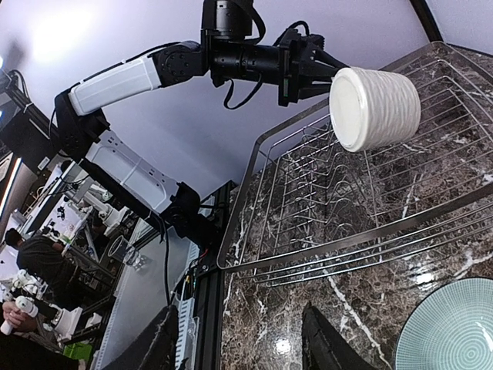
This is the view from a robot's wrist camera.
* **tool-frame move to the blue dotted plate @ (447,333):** right: 171 millimetres, down: 86 millimetres, forward: 18 millimetres
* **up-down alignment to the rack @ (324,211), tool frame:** down: 136 millimetres
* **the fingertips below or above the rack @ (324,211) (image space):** below
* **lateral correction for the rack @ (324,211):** right
